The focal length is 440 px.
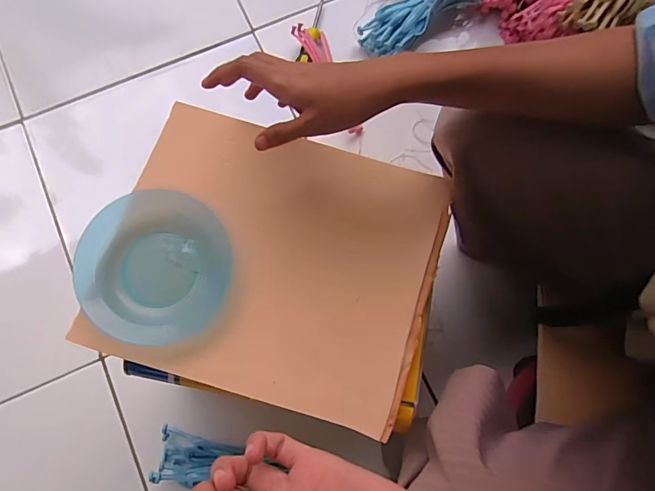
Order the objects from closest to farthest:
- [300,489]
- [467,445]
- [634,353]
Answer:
[300,489] → [467,445] → [634,353]

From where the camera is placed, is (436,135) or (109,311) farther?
(436,135)

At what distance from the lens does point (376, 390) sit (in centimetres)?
37.1

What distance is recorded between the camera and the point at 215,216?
0.380 m

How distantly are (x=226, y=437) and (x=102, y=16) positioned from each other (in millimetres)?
1241

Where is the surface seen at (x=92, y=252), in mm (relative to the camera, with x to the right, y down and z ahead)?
(-197, 6, 348)

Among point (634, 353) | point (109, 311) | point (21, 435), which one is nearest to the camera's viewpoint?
point (109, 311)

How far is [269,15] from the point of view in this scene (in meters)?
1.358

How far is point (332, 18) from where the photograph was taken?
28.77 inches

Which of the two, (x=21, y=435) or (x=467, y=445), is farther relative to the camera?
(x=21, y=435)

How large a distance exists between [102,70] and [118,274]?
1380 mm

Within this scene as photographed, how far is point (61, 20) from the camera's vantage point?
48.66 inches

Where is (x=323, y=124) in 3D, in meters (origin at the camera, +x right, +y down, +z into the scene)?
(-0.004, -0.090, 0.325)

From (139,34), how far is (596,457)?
1.465 metres

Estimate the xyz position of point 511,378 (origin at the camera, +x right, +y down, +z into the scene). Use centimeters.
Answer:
(24.3, 17.9, 62.0)

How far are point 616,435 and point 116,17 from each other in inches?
56.89

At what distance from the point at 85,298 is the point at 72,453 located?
0.419 metres

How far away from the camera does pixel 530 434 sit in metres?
0.358

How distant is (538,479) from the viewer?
11.00 inches

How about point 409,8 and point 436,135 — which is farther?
point 409,8

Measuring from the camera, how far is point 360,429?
0.363m

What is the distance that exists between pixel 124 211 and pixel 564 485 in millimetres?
366

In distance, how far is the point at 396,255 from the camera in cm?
40.0
